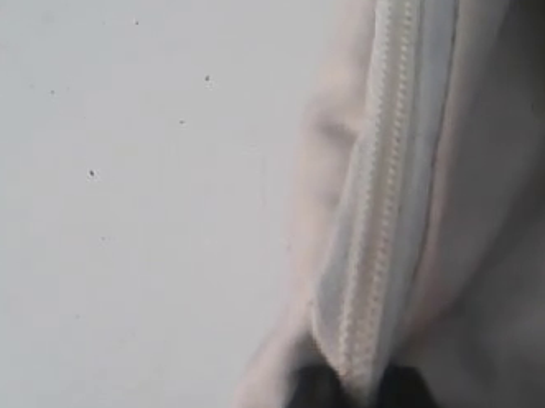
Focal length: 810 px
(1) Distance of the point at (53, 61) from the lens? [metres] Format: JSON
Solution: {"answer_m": 0.439}
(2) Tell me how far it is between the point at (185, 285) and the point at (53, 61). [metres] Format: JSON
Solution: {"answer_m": 0.162}
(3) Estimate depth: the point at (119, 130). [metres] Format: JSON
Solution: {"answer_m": 0.400}
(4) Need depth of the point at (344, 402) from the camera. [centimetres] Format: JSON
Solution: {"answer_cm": 10.4}
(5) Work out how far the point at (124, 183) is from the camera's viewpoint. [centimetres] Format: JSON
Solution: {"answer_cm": 38.5}
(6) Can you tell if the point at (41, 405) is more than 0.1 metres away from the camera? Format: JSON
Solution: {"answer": true}
